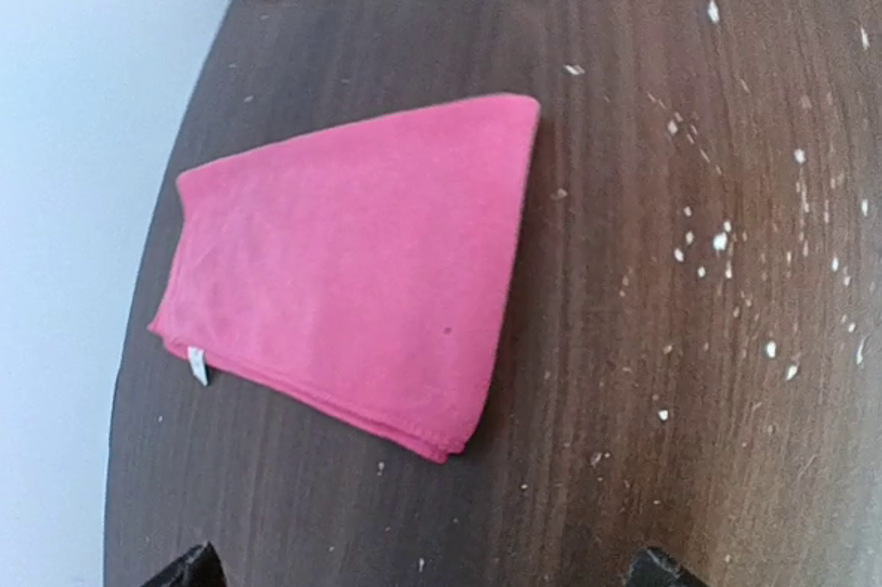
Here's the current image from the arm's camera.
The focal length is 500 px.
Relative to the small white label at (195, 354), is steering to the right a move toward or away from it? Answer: away from
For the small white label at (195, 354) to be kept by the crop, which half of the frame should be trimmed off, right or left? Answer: right
